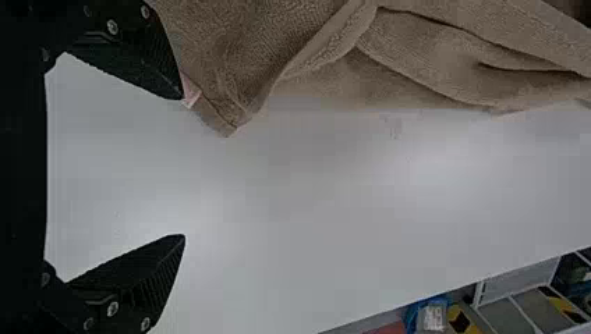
Identify the one closer to the camera: the point at (70,277) or the point at (106,107).
The point at (106,107)

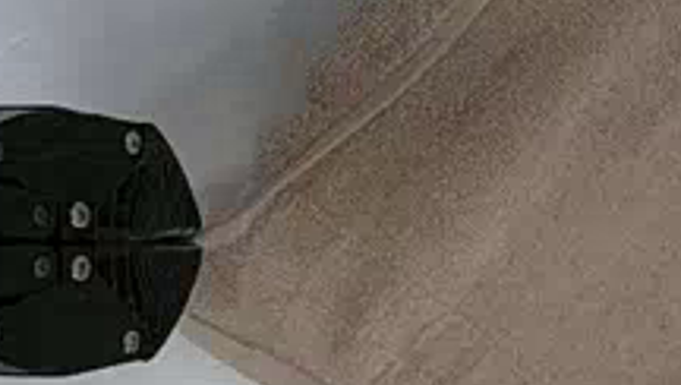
Identify the one closer to the camera: the point at (376,367) or the point at (20,55).
The point at (20,55)

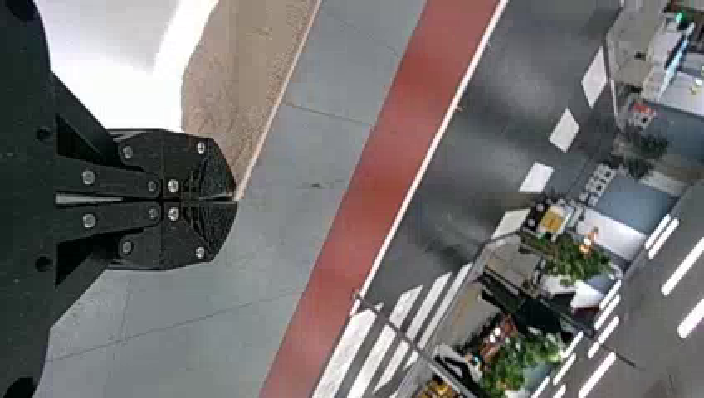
Identify the one closer to the camera: the point at (278,347) or the point at (562,231).
The point at (278,347)

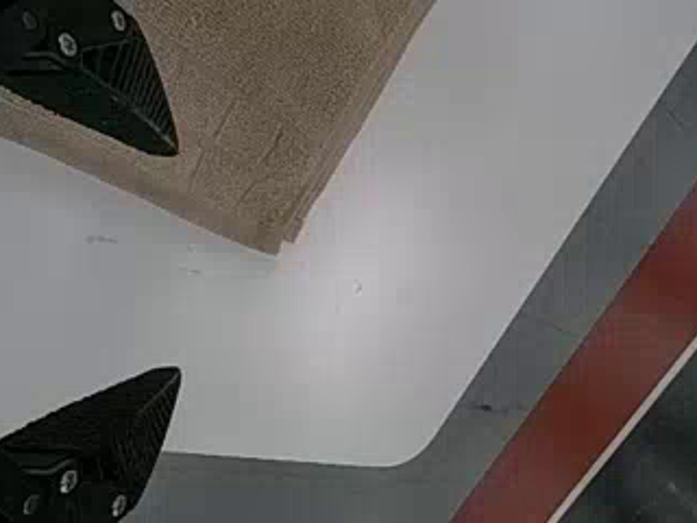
Identify the one closer to the camera: the point at (428,127) or the point at (647,129).
The point at (428,127)

